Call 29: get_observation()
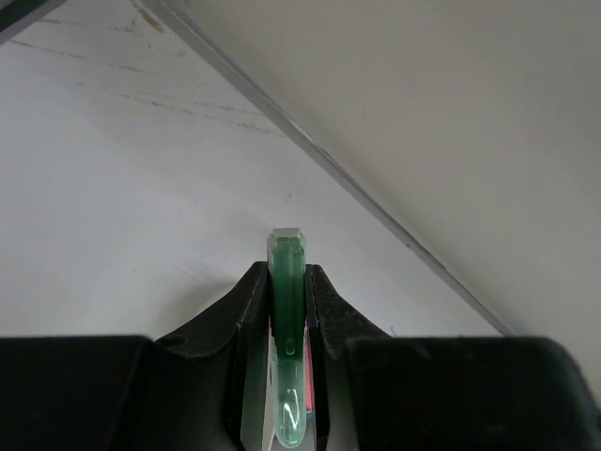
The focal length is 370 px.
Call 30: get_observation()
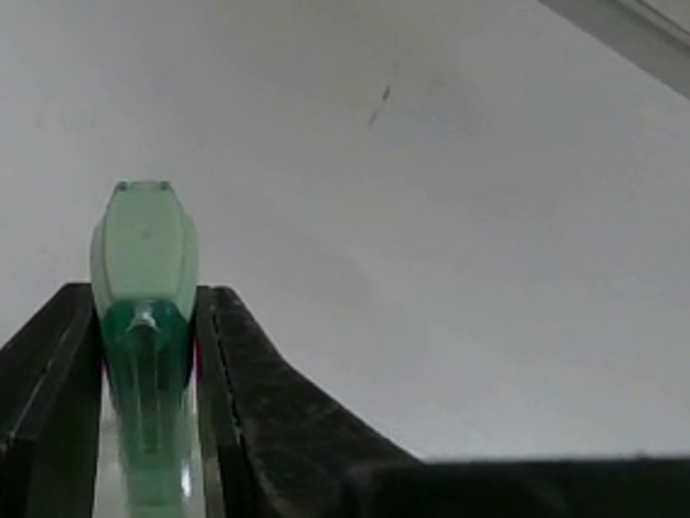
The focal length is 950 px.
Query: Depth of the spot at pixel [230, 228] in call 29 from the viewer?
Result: around 39.7 centimeters
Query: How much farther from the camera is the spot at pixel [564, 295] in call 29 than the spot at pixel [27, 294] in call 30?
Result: 21.1 centimeters
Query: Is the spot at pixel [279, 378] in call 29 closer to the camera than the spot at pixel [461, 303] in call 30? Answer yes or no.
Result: yes
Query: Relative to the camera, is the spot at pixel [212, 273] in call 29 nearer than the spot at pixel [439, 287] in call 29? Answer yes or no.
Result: yes
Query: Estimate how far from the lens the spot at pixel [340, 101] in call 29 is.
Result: around 41.5 centimeters
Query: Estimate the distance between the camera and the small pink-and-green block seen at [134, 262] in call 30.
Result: around 13.1 centimeters
